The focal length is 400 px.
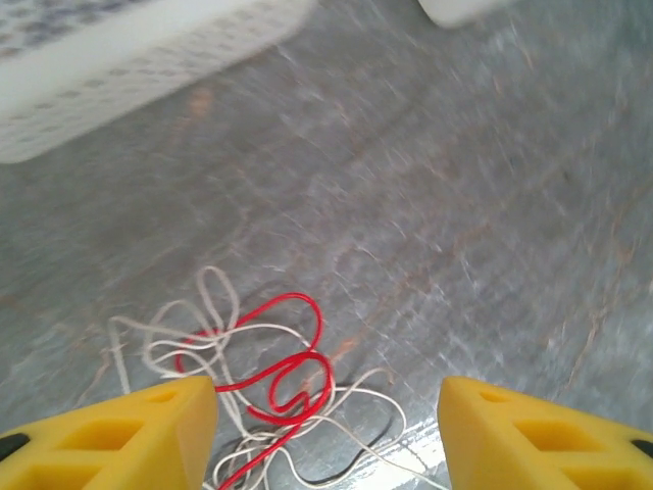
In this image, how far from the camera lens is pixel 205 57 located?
0.208 meters

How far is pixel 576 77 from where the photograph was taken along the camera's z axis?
0.896 feet

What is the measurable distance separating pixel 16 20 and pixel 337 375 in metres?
0.205

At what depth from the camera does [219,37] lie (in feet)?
0.627

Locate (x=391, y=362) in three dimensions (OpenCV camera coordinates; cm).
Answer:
(4.0, 6.7, 23.1)

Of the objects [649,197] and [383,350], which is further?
[649,197]

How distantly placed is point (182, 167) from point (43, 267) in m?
0.092

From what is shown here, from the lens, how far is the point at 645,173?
0.269m

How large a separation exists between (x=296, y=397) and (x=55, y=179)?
18.1 cm

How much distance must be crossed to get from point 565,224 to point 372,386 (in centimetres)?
16.2

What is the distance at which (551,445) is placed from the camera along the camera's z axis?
0.235 ft

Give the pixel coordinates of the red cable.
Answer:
(289,370)

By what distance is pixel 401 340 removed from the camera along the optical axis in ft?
0.766

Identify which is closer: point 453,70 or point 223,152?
point 223,152

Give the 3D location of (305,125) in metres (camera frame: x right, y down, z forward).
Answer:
(-0.010, -0.074, 0.245)

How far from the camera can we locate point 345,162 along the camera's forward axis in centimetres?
24.4

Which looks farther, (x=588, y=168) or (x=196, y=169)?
(x=588, y=168)

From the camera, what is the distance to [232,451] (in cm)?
21.4
